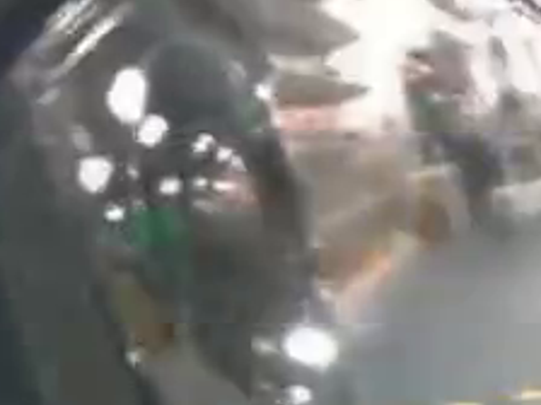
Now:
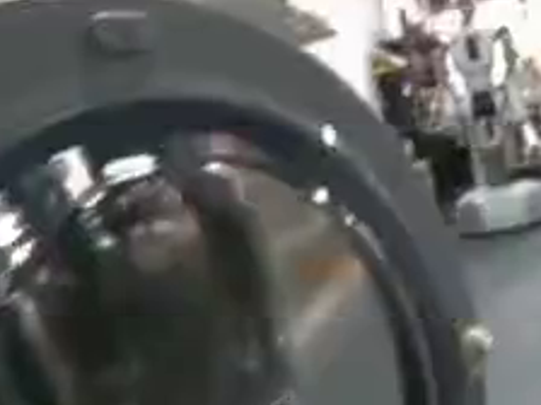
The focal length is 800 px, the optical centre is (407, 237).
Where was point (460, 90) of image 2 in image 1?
[489, 89]
